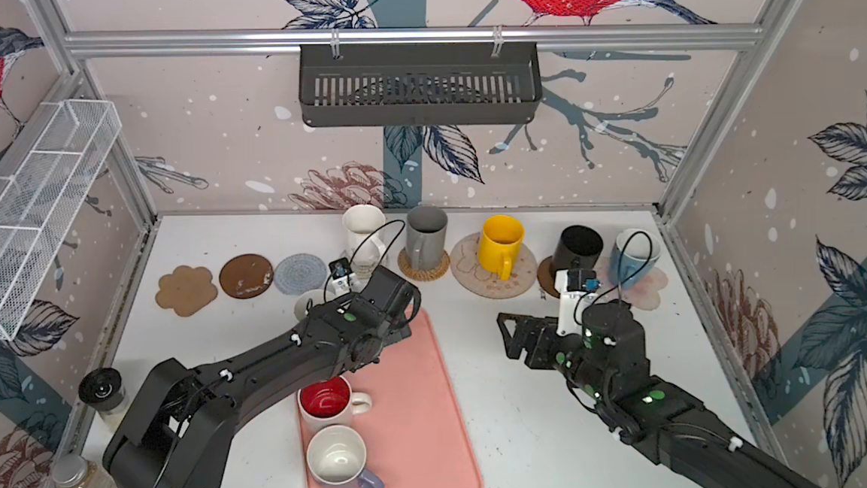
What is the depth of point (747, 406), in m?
0.971
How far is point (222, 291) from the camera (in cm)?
110.1
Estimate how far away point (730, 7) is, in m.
0.925
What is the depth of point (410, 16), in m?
0.962
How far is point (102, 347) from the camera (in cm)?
107.7
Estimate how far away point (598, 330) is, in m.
0.626
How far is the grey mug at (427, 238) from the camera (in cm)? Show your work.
Actual size ≈ 14.1 cm
Endpoints: (427, 203), (427, 274)
Apparent size = 274 − 203 = 71 px
Focal length ≈ 550 px
Distance = focal length × actual size ÷ apparent size = 550 × 14.1 ÷ 71 = 109.2 cm
